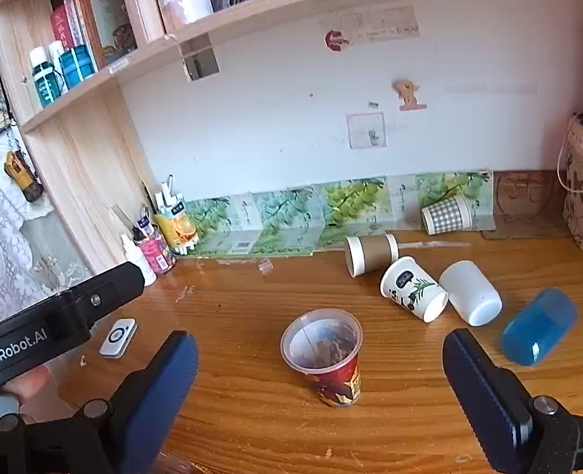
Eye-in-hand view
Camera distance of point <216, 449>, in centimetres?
39.2

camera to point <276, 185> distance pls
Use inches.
30.1

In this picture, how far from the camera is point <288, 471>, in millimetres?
345

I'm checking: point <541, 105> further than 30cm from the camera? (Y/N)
Y

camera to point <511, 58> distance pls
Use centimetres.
45.7

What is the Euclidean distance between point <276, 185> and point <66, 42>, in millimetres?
575

